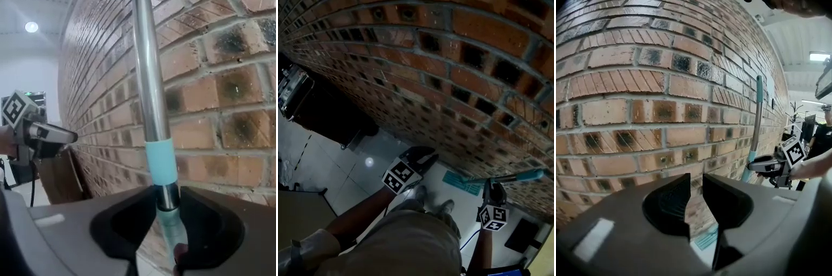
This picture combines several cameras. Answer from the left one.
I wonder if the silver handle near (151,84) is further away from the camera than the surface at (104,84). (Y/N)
N
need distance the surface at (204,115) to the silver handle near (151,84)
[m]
~0.096 m
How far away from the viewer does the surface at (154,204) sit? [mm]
~97 mm
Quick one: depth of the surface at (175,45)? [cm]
~13.8 cm
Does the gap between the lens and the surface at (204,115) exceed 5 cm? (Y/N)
Y
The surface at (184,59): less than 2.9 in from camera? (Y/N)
N
